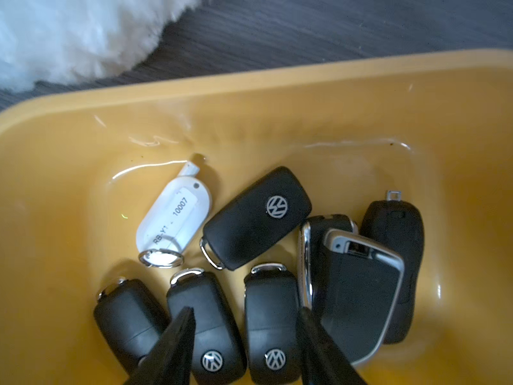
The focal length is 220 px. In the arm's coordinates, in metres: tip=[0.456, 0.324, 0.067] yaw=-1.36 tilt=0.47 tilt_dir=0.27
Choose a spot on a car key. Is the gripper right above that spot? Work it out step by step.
Car key: pixel (271, 320)
Spot straight below the gripper: (255, 291)
Error right in the image: about 0.009 m
Error up in the image: about -0.015 m
Image right, in the arm's axes = (cos(yaw), sin(yaw)) = (cos(-1.36), sin(-1.36)) = (0.209, -0.978)
Image up, in the arm's axes = (-sin(yaw), cos(yaw)) = (0.978, 0.209)
Move = error right * image right + error up * image up = 0.009 * (0.209, -0.978) + (-0.015) * (0.978, 0.209) = (-0.013, -0.012) m
Goal = tip + move = (0.456, 0.324) + (-0.013, -0.012) = (0.443, 0.312) m
Distance to move = sqrt((-0.013)^2 + (-0.012)^2) = 0.018 m
Lined up (within 0.02 m)? 0.018 < 0.02, so yes
